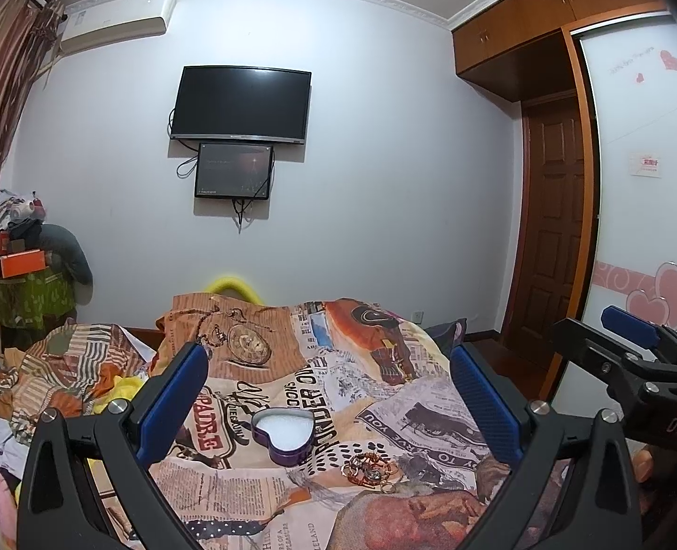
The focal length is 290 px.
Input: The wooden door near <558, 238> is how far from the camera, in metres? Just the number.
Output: 1.579
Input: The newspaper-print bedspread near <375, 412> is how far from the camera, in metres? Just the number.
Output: 0.436
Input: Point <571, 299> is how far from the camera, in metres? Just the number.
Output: 0.967
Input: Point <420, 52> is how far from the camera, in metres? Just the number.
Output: 1.513
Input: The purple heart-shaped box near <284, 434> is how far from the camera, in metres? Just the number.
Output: 0.381
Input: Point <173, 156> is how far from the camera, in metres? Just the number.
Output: 1.277
